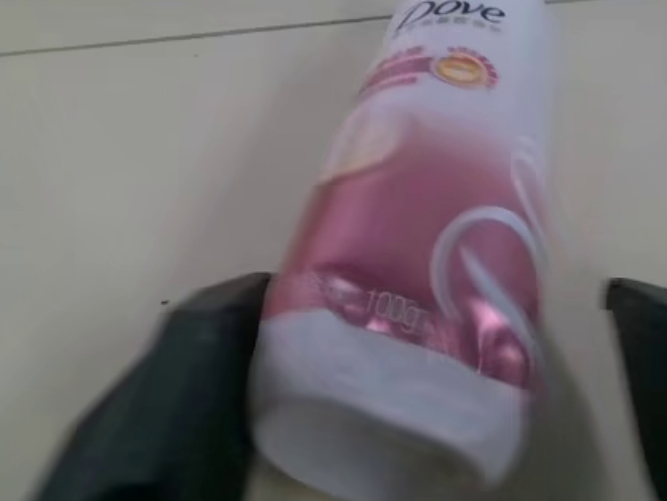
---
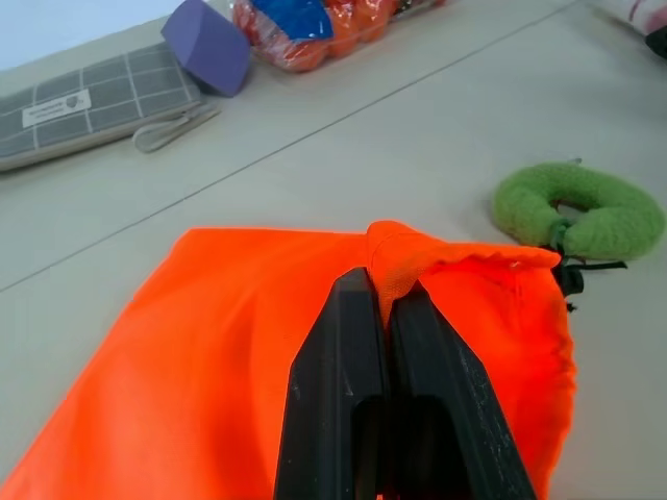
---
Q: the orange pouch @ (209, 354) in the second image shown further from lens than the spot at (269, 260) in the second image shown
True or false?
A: false
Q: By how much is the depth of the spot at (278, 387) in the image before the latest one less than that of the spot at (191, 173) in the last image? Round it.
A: 8in
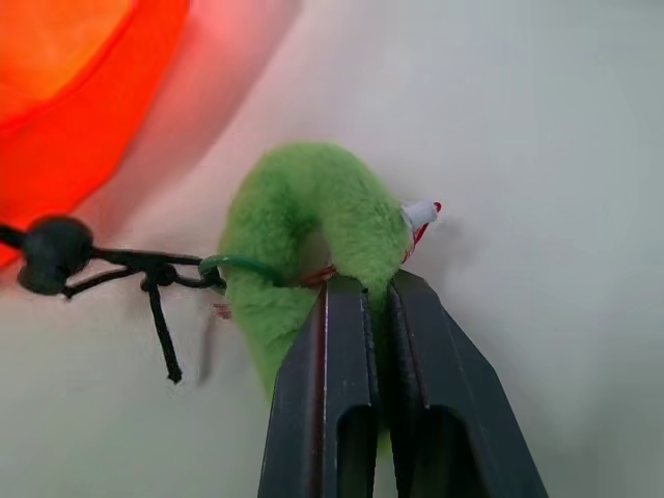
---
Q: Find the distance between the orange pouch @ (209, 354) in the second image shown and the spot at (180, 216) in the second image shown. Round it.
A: 5in
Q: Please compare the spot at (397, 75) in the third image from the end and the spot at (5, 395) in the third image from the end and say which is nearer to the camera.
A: the spot at (5, 395) in the third image from the end
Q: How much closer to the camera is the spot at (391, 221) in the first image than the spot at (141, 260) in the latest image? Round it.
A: 1in
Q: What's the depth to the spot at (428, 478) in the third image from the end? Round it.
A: 3in
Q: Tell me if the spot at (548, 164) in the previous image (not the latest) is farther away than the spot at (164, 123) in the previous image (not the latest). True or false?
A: false
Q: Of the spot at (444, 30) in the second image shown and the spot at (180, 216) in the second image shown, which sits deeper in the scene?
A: the spot at (444, 30) in the second image shown
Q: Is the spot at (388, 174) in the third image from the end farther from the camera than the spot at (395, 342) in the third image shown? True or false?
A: true
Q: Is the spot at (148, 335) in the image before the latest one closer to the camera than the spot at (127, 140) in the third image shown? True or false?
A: false
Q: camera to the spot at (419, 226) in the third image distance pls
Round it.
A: 4in
